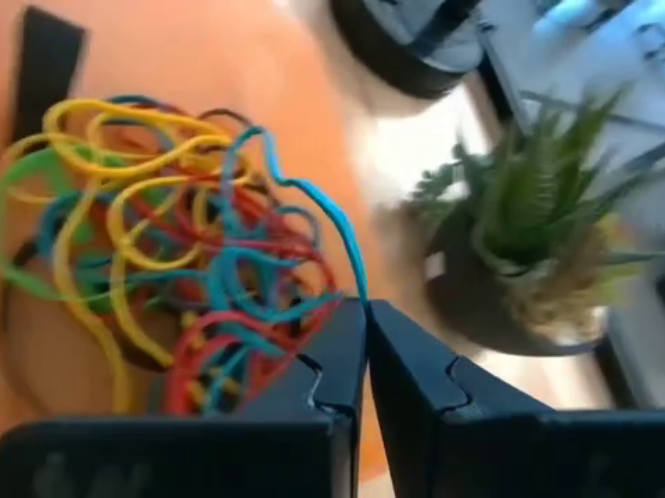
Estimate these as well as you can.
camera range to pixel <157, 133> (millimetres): 185
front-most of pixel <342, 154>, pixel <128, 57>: pixel <128, 57>
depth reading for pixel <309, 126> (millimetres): 268
